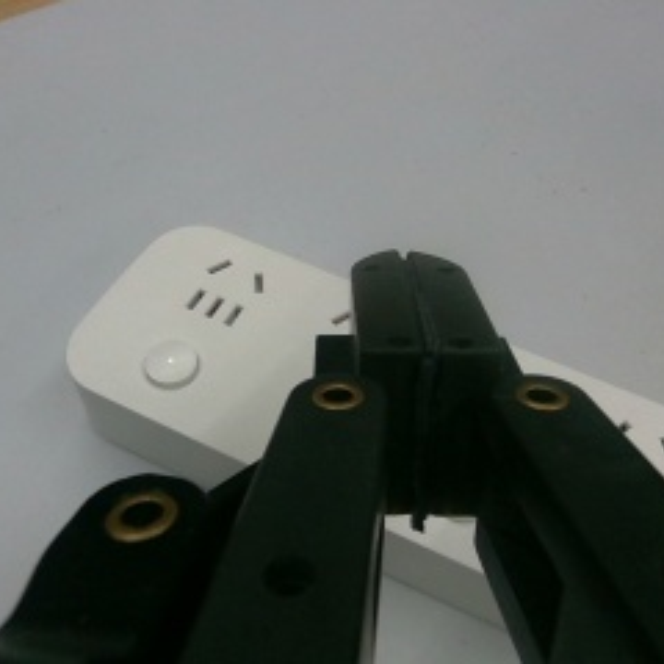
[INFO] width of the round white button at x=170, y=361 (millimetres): 15
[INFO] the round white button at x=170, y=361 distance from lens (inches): 6.5
